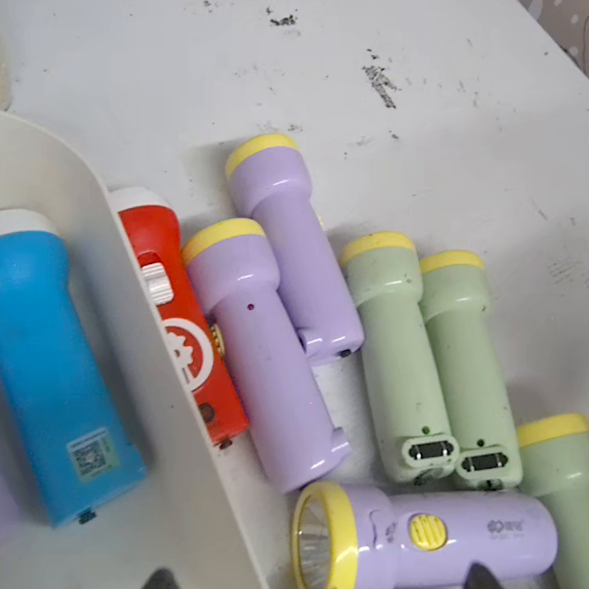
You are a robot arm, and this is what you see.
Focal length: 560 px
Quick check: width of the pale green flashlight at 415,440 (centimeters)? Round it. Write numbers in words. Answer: three centimetres
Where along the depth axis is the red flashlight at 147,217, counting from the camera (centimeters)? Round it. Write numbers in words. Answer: twenty-six centimetres
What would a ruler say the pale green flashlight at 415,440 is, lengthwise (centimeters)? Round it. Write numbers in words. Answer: twelve centimetres
